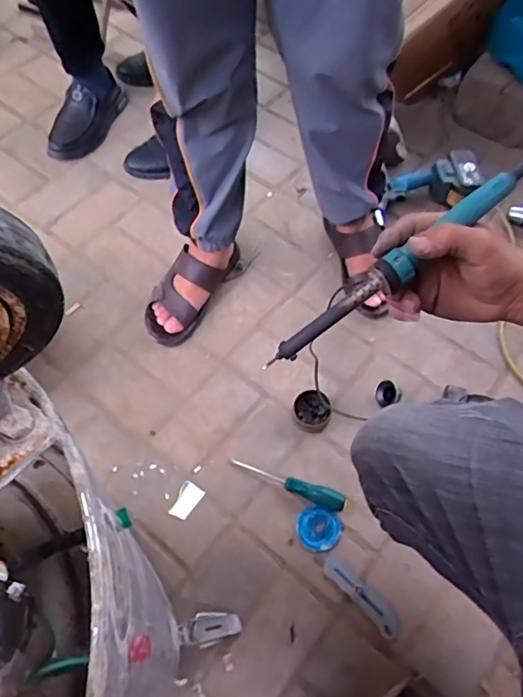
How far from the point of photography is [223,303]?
40.32 inches

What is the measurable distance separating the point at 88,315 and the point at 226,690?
67.1 cm

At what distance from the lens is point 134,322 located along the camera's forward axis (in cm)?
101.7

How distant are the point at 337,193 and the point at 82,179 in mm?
609

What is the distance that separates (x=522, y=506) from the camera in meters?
0.526

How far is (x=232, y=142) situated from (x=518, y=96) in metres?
0.718

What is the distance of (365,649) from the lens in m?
0.735

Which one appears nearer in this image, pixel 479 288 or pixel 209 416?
pixel 479 288

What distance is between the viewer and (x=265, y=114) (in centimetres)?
131.3

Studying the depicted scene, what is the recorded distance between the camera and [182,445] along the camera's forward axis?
890 mm

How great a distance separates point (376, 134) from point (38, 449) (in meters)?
0.704

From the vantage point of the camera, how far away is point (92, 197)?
45.98 inches

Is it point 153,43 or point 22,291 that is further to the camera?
point 153,43

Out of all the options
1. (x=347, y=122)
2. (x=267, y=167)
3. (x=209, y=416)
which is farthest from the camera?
(x=267, y=167)

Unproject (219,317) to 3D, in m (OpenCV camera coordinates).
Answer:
(-0.079, -0.059, 1.017)

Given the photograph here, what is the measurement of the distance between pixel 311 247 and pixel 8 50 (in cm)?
95.2

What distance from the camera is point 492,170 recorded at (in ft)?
4.139

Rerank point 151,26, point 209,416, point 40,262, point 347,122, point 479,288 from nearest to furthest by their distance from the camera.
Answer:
point 40,262
point 479,288
point 151,26
point 347,122
point 209,416

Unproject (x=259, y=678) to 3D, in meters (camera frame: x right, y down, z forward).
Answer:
(-0.002, 0.448, 0.719)

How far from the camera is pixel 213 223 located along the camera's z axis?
36.60 inches

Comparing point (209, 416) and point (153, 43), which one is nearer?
point (153, 43)

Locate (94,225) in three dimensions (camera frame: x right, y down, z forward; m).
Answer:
(-0.347, -0.255, 1.123)

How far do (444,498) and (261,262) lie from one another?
2.096 ft
